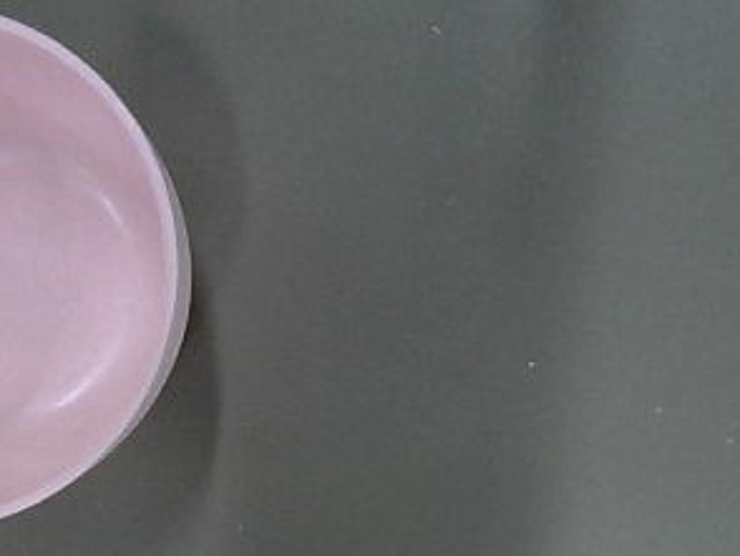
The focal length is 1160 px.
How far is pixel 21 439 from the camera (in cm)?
35.0

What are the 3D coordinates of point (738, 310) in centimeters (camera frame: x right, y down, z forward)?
(10.5, 0.9, 32.3)

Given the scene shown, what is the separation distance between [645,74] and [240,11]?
0.121 m

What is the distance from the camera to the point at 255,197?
357mm

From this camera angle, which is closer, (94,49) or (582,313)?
(582,313)

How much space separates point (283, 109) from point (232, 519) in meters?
0.123

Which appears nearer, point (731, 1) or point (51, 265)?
point (731, 1)

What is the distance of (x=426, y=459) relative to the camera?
0.338 meters

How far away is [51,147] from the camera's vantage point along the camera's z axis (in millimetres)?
360

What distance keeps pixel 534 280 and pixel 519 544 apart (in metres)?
0.077

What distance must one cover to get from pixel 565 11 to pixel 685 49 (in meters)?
0.037

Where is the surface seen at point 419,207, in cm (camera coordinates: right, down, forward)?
(1.5, -2.0, 34.6)

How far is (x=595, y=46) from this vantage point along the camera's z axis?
0.339 m

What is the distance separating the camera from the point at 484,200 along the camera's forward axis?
0.342 m

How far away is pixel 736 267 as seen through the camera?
0.325 m

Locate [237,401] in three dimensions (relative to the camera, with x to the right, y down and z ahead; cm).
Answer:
(-3.9, 3.7, 35.2)

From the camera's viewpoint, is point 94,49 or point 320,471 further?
point 94,49

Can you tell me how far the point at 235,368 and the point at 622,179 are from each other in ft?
0.417

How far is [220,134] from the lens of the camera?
0.361 m

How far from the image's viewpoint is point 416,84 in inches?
13.75

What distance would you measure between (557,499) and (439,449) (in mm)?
38
